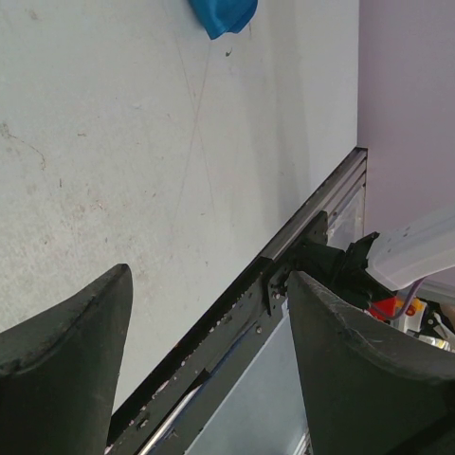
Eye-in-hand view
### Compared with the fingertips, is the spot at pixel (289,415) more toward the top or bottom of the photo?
bottom

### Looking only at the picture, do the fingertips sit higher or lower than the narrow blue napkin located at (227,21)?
lower

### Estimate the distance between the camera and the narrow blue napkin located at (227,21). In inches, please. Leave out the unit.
13.8

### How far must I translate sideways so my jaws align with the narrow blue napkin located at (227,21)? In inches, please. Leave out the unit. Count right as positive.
+0.6

